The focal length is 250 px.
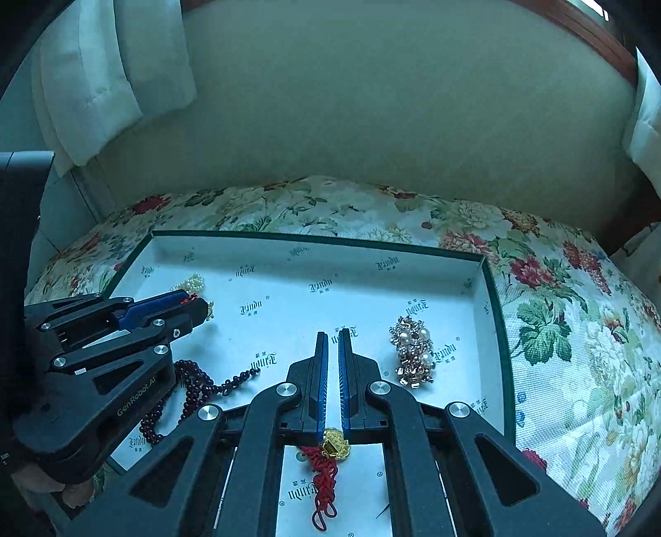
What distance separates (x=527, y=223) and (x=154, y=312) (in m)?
0.44

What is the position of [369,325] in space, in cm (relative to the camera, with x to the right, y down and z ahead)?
(2.6, 3.5, 17.8)

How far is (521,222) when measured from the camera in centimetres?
28.6

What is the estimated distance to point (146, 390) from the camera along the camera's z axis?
0.231 feet

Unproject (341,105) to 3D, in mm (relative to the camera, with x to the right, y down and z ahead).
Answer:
(12, -252, 311)

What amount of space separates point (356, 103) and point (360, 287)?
11.07 inches

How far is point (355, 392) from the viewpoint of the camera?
0.08 metres

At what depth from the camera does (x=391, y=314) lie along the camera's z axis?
0.602 ft

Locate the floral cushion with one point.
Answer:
(578,330)

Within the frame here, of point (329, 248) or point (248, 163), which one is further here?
point (248, 163)

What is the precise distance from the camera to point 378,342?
0.556 feet

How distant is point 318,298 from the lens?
0.646 feet

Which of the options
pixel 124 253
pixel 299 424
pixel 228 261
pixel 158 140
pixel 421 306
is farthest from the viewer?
pixel 158 140

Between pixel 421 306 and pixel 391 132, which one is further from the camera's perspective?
pixel 391 132

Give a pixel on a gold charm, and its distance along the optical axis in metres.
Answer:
(330, 447), 0.118 metres

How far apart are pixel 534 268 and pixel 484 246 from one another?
2.80 inches

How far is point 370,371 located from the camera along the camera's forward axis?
89 millimetres

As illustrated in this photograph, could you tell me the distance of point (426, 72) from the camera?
0.820 feet

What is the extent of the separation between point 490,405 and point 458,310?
0.268ft
